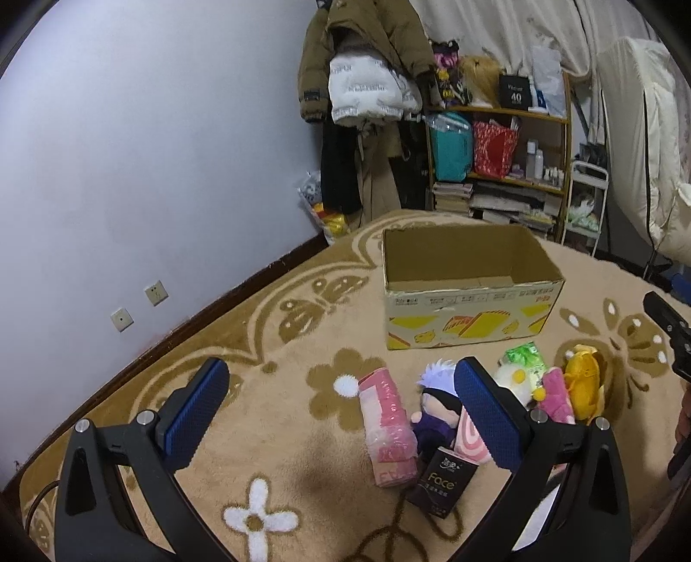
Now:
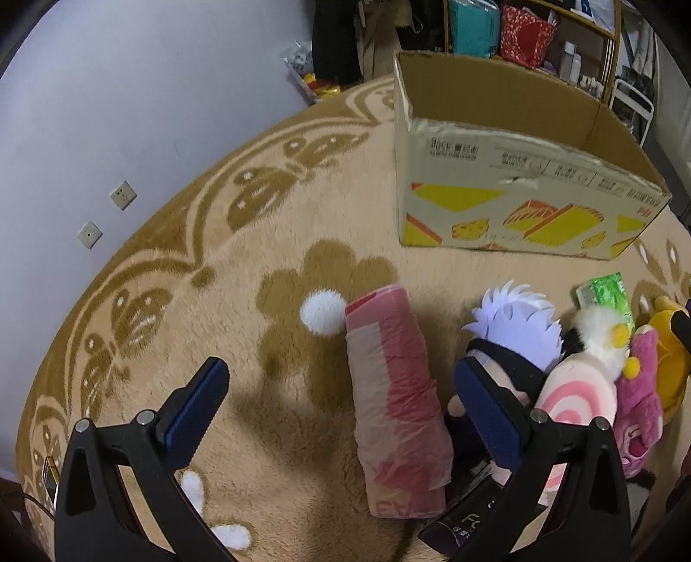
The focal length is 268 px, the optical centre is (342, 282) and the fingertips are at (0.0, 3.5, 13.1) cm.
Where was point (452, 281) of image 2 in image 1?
[417, 365]
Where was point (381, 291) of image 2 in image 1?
[376, 371]
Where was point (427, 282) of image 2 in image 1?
[403, 367]
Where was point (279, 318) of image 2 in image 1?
[321, 389]
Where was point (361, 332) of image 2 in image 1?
[366, 391]
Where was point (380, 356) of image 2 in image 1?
[376, 400]
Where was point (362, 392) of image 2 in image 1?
[368, 418]
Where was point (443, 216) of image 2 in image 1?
[408, 332]
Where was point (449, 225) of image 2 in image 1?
[412, 336]
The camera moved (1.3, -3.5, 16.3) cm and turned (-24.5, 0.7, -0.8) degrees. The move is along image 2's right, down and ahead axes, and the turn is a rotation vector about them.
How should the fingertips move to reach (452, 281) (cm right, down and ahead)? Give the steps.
Same point in image 1: (417, 365)
Lens distortion: small
With the camera's turn undone = (417, 365) rotated by (24.5, -0.7, 0.8) degrees = (410, 249)
Shift in x = 410 − 452 = -42 px
Pixels from centre = 410 − 342 = 68 px
Depth = (focal length × move right − pixels from centre × move ahead) / shift = (268 × 1.3 − 68 × 16.3) / (-42) = (348.4 − 1108.4) / (-42) = -760 / (-42) = 18.1 cm
Right of the camera ≈ 7.9 cm
Down from the camera ≈ -0.1 cm
From the fingertips = (right, down, depth) − fingertips = (7.9, -0.1, 18.1) − (0.0, 3.5, 13.1) = (7.9, -3.6, 5.0) cm
Between the fingers? no
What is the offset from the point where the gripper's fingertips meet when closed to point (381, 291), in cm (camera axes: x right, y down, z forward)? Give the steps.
Same point in image 1: (376, 371)
Lens distortion: too large to triangulate
Estimated depth ≈ 15.5 cm
Right of the camera = (x − centre x) × depth / focal length = (381 − 342) × 15.5 / 268 = 2.3 cm
Down from the camera = (y − centre y) × depth / focal length = (291 − 282) × 15.5 / 268 = 0.5 cm
From the fingertips = (right, down, depth) − fingertips = (2.3, 0.5, 15.5) − (0.0, 3.5, 13.1) = (2.3, -3.0, 2.4) cm
Between the fingers? no
